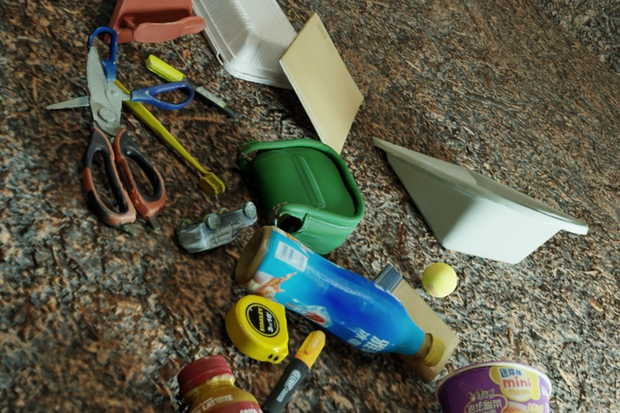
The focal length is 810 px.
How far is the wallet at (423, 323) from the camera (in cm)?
85.1
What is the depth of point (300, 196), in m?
0.829
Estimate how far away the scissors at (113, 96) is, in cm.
82.1
